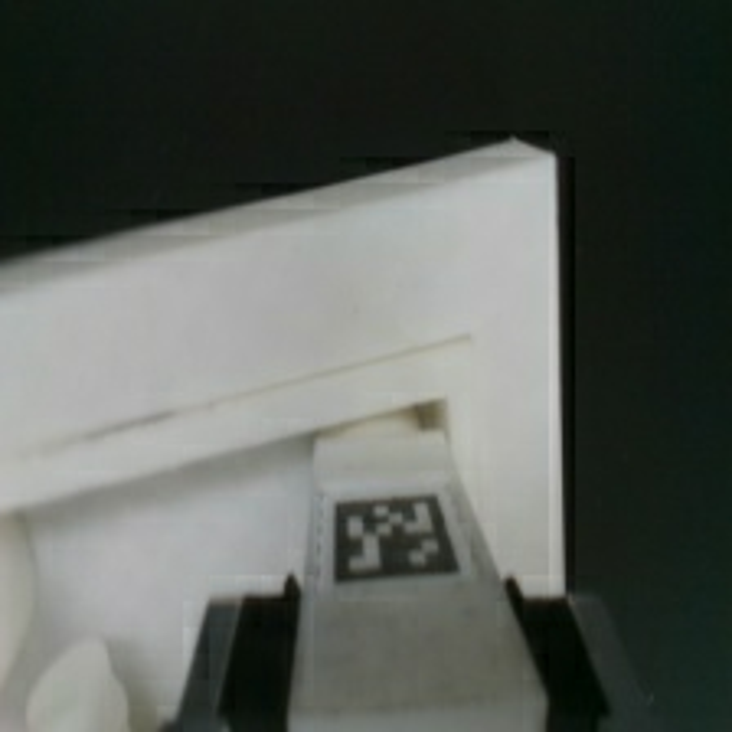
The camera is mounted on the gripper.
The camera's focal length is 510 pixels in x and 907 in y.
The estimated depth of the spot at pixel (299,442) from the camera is 148 millimeters.
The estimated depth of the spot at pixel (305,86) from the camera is 134 millimeters.
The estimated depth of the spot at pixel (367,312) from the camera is 116 millimeters.
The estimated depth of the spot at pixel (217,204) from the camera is 137 millimeters.
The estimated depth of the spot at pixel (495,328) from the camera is 118 millimeters.
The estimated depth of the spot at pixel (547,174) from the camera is 114 millimeters.
